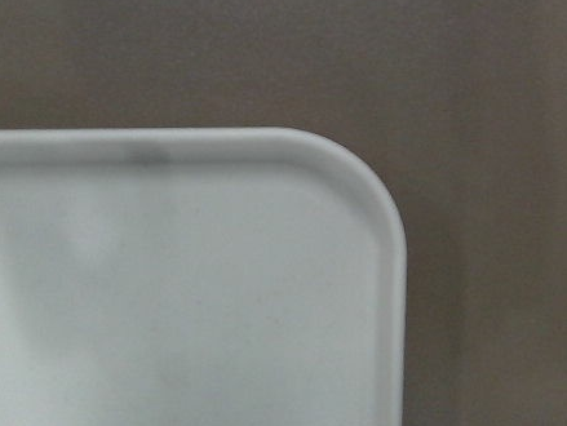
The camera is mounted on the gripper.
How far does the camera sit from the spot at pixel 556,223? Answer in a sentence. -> From the lens, the spot at pixel 556,223 is about 6.5 inches away.
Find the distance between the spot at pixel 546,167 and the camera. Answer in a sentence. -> The camera sees the spot at pixel 546,167 at a depth of 6.4 inches.
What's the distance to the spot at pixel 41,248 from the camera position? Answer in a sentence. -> From the viewpoint of this photo, the spot at pixel 41,248 is 6.4 inches away.
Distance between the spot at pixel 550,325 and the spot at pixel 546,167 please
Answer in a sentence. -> The Euclidean distance from the spot at pixel 550,325 to the spot at pixel 546,167 measures 1.8 inches.
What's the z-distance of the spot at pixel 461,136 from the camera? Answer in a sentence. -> Seen from the camera, the spot at pixel 461,136 lies at a depth of 6.3 inches.
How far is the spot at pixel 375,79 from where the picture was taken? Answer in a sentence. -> The camera sees the spot at pixel 375,79 at a depth of 6.2 inches.
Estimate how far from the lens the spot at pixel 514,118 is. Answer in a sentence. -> The spot at pixel 514,118 has a depth from the camera of 6.3 inches.
